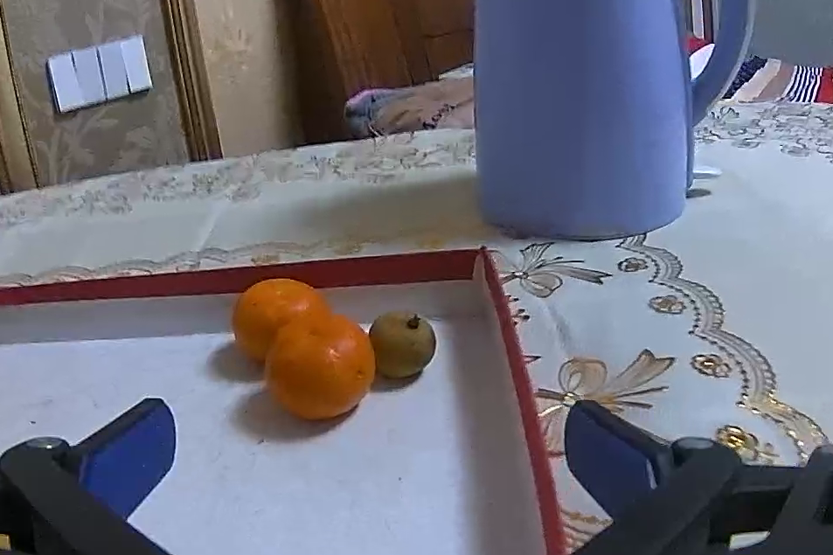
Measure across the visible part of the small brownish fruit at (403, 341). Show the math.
Actual span ≈ 2.9 cm
Endpoints: (397, 311), (411, 379)
Span in pixels = √((411 − 397)² + (379 − 311)²) = 69 px
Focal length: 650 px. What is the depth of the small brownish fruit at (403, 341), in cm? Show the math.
Depth = focal length × actual span / span in pixels = 650 × 2.9 / 69 = 27.3 cm
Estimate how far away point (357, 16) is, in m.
1.258
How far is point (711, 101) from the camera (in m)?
0.397
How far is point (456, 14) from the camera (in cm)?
147.0
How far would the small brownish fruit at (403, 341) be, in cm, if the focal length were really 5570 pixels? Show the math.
Depth = focal length × actual span / span in pixels = 5570 × 2.9 / 69 = 234.1 cm
